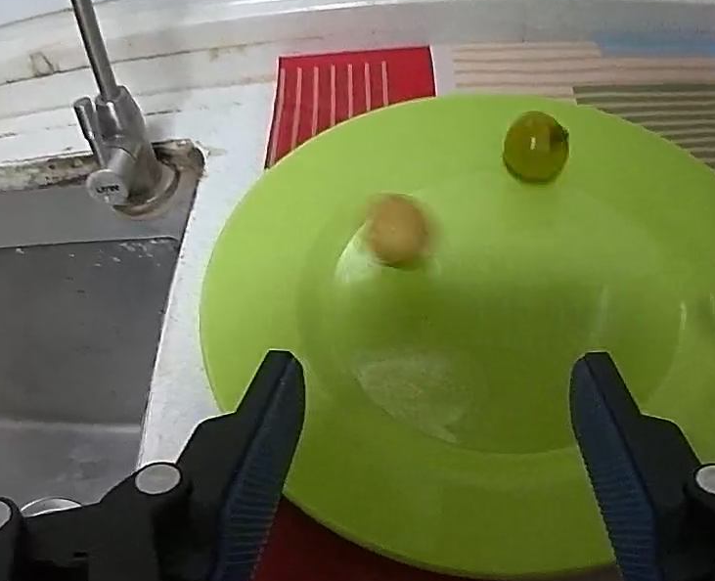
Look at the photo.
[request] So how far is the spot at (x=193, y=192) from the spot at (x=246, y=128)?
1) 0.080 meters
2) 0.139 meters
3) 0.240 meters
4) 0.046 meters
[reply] 4
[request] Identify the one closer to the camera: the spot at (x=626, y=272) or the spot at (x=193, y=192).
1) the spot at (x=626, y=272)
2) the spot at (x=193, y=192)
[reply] 1
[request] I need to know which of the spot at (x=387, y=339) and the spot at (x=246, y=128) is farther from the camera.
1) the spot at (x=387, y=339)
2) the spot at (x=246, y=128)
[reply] 2
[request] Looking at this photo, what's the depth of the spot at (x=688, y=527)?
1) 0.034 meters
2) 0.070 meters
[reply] 2
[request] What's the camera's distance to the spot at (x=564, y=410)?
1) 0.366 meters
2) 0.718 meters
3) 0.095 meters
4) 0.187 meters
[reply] 4
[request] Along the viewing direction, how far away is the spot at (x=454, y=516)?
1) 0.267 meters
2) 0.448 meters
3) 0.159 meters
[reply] 3
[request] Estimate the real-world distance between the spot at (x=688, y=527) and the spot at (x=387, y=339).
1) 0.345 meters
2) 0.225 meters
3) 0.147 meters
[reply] 3
